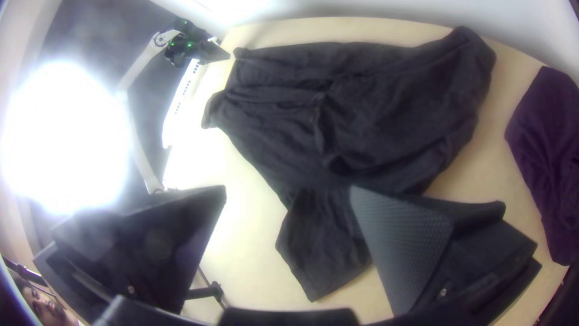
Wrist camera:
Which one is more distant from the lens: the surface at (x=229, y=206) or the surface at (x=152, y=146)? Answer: the surface at (x=152, y=146)
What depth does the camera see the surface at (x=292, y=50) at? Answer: 18.1 inches
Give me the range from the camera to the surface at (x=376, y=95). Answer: 10.9 inches
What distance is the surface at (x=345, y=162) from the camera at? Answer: 11.6 inches
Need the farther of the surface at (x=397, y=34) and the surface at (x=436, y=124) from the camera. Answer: the surface at (x=397, y=34)
